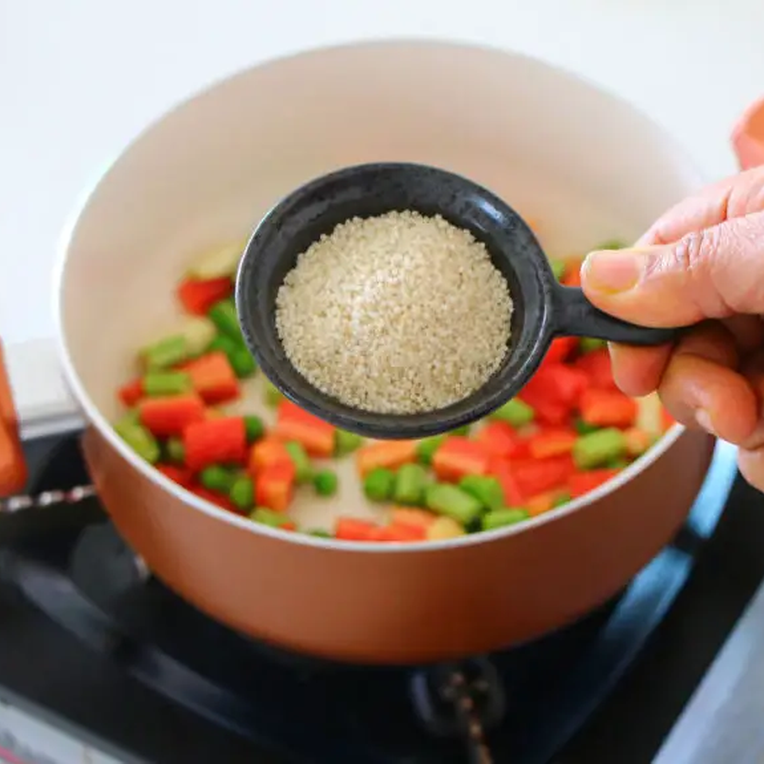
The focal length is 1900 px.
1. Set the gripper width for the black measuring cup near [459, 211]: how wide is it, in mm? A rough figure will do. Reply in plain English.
The true width of the black measuring cup near [459, 211] is 81 mm.
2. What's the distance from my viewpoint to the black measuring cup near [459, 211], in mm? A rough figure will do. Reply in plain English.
In this image, the depth of the black measuring cup near [459, 211] is roughly 580 mm.
